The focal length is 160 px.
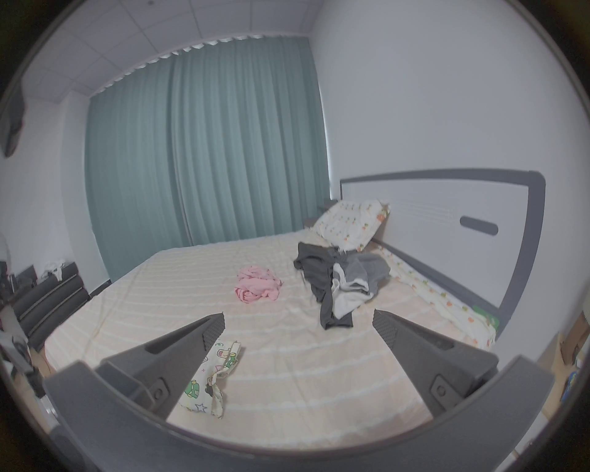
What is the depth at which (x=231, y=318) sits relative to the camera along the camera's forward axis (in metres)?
0.509

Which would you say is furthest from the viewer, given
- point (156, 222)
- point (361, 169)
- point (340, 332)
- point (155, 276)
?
point (156, 222)

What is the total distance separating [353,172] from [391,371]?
1.288 m

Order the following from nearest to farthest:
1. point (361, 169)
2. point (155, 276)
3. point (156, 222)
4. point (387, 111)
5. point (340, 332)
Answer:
point (340, 332), point (387, 111), point (155, 276), point (361, 169), point (156, 222)

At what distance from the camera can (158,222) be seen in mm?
1482

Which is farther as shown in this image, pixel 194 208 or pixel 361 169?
pixel 194 208

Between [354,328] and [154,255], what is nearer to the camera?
[354,328]

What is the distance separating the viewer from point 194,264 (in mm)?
997

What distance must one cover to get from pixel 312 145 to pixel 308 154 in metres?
0.114

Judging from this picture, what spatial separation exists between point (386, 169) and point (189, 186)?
180.1 cm

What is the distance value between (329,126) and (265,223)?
128.4 cm

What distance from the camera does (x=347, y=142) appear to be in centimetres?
120.9

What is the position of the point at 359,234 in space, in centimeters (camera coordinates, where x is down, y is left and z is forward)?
(-1.1, -37.8, 89.0)

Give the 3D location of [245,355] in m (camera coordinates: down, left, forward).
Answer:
(0.327, 0.135, 0.365)

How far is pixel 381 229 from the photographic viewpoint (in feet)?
3.100

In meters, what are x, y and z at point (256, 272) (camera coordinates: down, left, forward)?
(0.162, 0.172, 0.696)

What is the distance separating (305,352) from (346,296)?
23.5cm

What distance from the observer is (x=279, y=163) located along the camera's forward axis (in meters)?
1.608

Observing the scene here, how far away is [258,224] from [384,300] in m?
1.497

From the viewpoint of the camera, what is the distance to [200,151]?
1.401 m

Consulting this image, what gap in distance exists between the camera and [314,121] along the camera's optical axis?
1568 millimetres

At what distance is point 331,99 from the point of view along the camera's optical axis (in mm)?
1265
